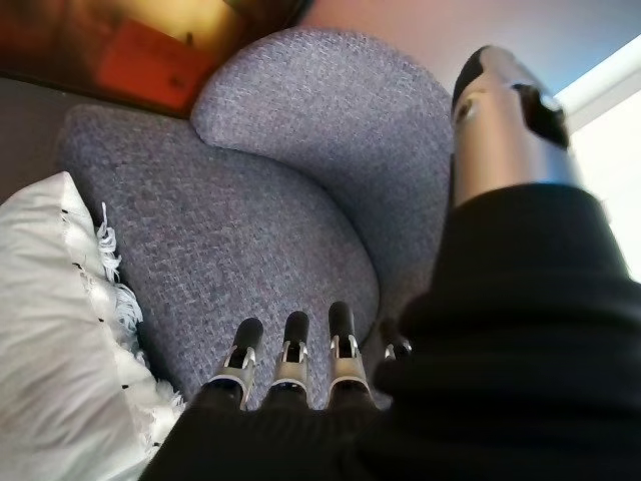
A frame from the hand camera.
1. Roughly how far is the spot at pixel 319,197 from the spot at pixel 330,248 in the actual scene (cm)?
About 16.4 centimeters
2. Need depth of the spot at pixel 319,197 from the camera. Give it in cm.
About 79.8 centimeters
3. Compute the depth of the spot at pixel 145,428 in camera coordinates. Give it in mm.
About 320 millimeters
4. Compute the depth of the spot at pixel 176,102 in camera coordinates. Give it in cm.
About 117.2 centimeters
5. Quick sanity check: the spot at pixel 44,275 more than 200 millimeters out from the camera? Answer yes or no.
Yes
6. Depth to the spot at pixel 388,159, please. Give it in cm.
About 80.0 centimeters
